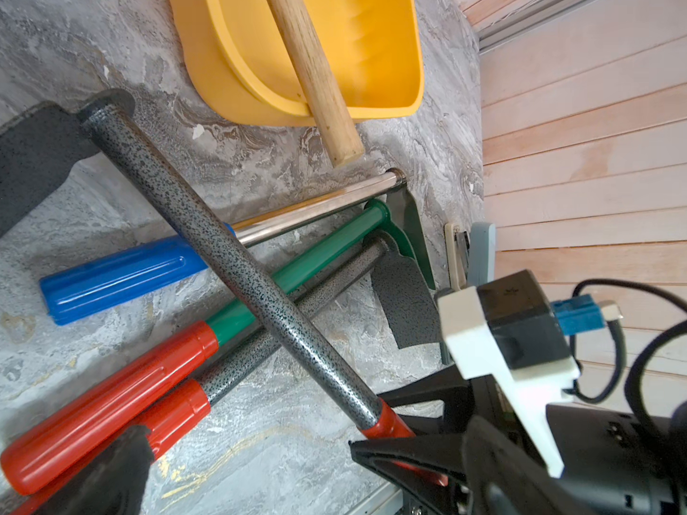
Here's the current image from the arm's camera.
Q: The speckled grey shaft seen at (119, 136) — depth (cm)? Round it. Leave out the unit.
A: 16
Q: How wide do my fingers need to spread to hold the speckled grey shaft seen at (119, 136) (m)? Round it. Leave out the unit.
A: 0.02
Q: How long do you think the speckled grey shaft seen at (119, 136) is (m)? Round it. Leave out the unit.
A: 0.22
